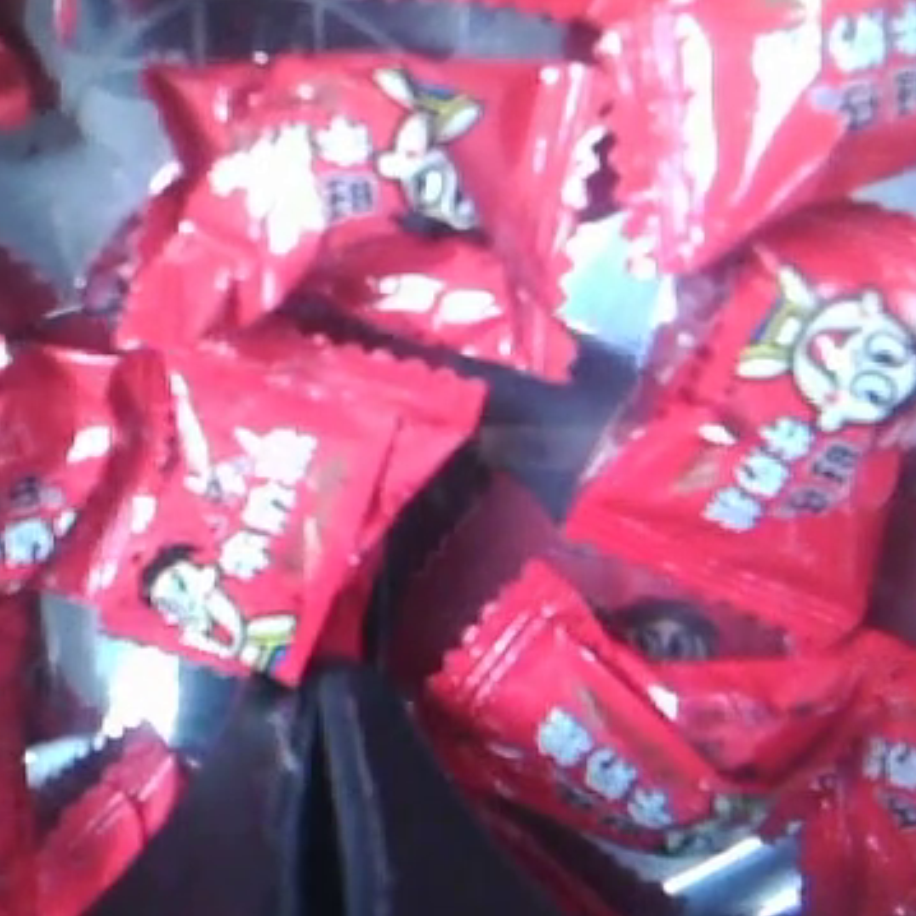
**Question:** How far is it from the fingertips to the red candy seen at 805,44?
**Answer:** Around 7.5 centimeters to the red candy seen at 805,44.

